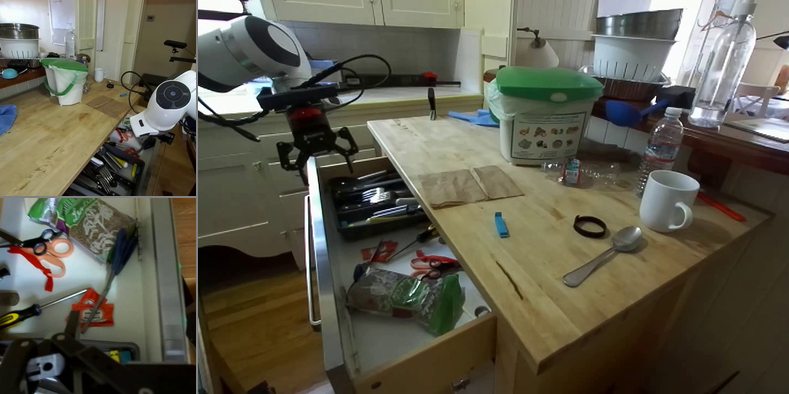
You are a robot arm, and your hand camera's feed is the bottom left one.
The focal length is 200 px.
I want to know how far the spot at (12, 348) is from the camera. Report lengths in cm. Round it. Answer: Maybe 10 cm.
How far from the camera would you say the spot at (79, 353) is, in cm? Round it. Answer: 9 cm, roughly.
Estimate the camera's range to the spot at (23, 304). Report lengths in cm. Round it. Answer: Around 39 cm.
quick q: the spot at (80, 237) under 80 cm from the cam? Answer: yes
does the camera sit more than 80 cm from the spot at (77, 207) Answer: no
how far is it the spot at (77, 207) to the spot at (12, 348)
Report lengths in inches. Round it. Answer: Looks like 15 in.
